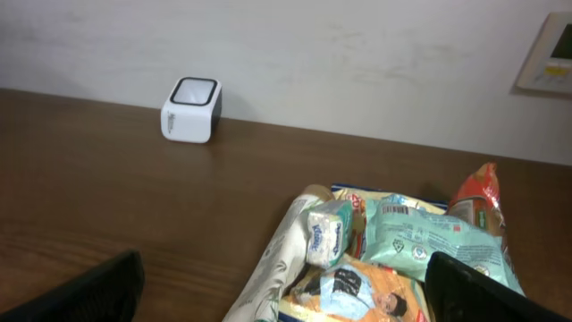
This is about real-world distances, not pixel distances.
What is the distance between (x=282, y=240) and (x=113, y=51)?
0.592 meters

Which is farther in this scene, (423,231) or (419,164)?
(419,164)

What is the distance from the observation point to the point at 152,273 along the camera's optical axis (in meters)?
0.284

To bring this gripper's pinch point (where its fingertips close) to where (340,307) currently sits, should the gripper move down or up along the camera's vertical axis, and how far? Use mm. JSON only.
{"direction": "down", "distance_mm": 84}

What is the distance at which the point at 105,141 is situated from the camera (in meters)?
0.508

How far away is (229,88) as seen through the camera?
62.0 centimetres

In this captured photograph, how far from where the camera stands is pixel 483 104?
554mm

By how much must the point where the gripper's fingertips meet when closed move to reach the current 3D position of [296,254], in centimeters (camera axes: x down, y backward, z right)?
(5.0, -16.4, 1.2)

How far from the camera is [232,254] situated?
31.3cm

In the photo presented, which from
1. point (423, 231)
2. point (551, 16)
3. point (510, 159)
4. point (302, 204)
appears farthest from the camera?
point (510, 159)

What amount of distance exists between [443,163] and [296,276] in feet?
1.393

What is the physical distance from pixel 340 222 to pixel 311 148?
0.984ft

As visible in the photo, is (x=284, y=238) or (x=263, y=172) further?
(x=263, y=172)

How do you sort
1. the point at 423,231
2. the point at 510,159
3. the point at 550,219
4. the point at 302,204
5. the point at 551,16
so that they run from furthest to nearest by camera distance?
the point at 510,159 > the point at 551,16 > the point at 550,219 > the point at 302,204 > the point at 423,231

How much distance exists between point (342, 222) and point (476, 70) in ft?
1.492

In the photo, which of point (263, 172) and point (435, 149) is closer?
point (263, 172)

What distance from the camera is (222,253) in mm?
313

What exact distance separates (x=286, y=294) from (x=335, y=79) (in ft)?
1.455

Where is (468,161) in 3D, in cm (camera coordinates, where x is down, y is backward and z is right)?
(0.3, -56.3, 36.3)

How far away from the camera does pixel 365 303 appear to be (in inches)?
9.18

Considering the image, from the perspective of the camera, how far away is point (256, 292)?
9.08 inches

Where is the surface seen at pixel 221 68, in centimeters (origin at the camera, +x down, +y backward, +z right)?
(-19.0, -60.3, -12.9)

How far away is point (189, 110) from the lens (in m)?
0.509

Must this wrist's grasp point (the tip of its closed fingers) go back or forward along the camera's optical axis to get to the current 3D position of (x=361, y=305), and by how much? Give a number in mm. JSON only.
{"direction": "forward", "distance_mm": 138}

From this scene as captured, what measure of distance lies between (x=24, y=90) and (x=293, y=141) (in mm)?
675

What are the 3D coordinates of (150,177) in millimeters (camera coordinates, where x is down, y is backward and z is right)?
(26, -424, -195)

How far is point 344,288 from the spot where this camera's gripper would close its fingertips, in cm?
16.8
